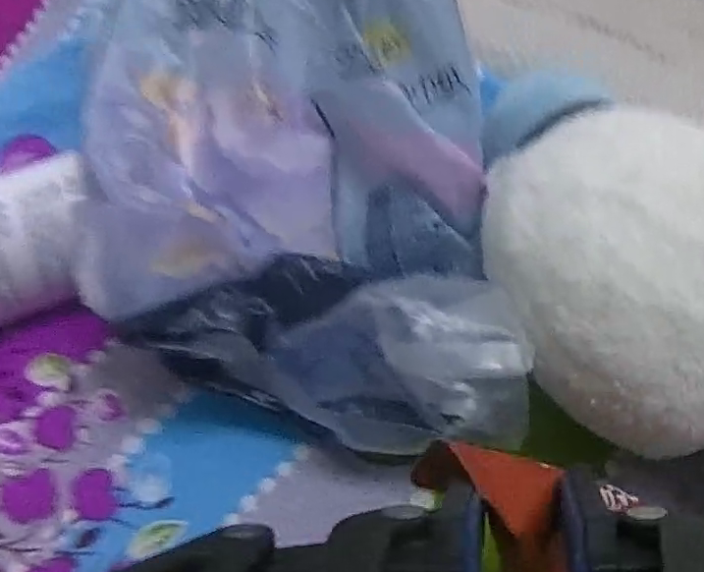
**Distance of the white-and-blue plush toy near [663, 310] relative to the spot at pixel [155, 235], in inches? Use a full sentence.**
Taking depth into account, the spot at pixel [155, 235] and the white-and-blue plush toy near [663, 310] are 6.5 inches apart.

**which of the spot at pixel [288, 238] and the white-and-blue plush toy near [663, 310] does the camera see from farther away
Use a full sentence.**
Comparing the spot at pixel [288, 238] with the white-and-blue plush toy near [663, 310], the object at greater depth is the spot at pixel [288, 238].

**How far is the crumpled pale blue plastic bag near [277, 91] from where the picture was taken, in inches? Use a full sentence.**
As far as I can tell, the crumpled pale blue plastic bag near [277, 91] is 11.2 inches from the camera.

**Which one is closer to the lens, the spot at pixel [564, 318] or the spot at pixel [218, 172], in this image? Use a full sentence.**
Comparing the spot at pixel [564, 318] with the spot at pixel [218, 172], the nearer to the camera is the spot at pixel [564, 318].

**Roughly how much farther back than the spot at pixel [155, 235] is the spot at pixel [24, 171], in inches? Use a full sentence.**
The difference in camera distance, the spot at pixel [24, 171] minus the spot at pixel [155, 235], is 1.9 inches.

**what is distance of the spot at pixel [144, 435] to the camera
(Unit: inches) Use a full sentence.**
Looking through the camera, the spot at pixel [144, 435] is about 10.3 inches away.

**Is the camera more than 4 inches away from the spot at pixel [592, 179]?**
Yes

